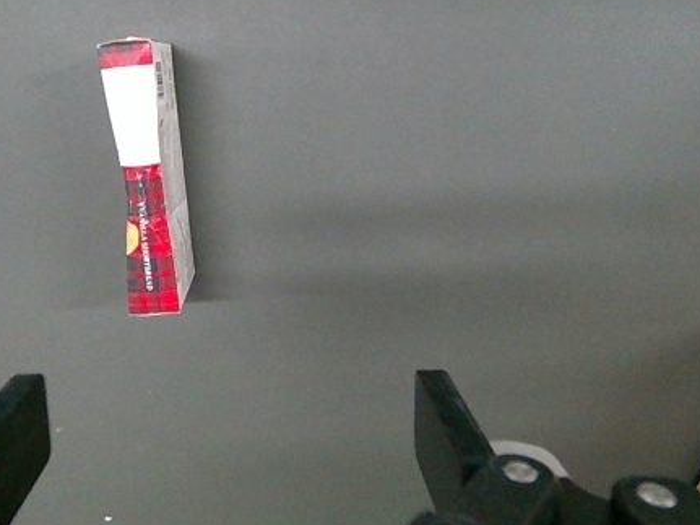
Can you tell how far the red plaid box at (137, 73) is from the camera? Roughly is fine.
around 44 cm
